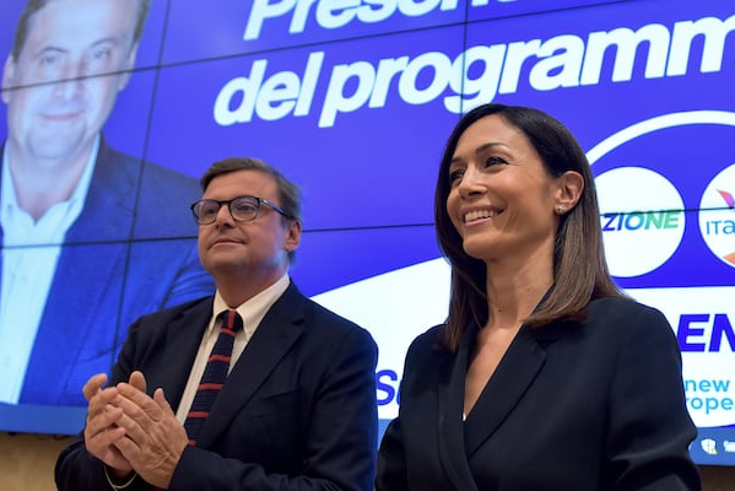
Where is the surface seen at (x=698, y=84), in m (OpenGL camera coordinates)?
(1.04, 0.51, -2.58)

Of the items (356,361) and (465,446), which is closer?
(465,446)

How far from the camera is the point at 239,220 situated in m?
2.02

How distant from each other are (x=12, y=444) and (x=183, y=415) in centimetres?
208

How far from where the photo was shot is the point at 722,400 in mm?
2304

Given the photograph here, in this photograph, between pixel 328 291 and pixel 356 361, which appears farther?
pixel 328 291

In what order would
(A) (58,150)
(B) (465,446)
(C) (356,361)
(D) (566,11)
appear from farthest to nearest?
(A) (58,150), (D) (566,11), (C) (356,361), (B) (465,446)

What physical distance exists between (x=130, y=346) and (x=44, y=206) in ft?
5.98

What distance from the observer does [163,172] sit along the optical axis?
3.39 metres

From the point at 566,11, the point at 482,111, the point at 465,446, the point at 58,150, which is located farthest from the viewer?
the point at 58,150

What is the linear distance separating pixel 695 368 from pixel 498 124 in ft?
4.32

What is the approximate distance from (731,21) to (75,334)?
8.72 feet

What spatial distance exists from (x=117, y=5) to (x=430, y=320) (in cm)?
217

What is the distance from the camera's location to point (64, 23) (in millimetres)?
3882

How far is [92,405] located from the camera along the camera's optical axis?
1.61 meters

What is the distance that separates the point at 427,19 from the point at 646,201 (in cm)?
112

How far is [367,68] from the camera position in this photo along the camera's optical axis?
316 centimetres

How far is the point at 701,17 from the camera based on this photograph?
8.76 feet

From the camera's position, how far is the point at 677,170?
2.51m

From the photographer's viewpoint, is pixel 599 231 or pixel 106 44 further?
pixel 106 44

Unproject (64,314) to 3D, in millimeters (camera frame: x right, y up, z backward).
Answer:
(-1224, -280, -3387)

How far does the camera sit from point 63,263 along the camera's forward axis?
11.4ft

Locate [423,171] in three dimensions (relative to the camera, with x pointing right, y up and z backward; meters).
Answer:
(0.20, 0.26, -2.90)
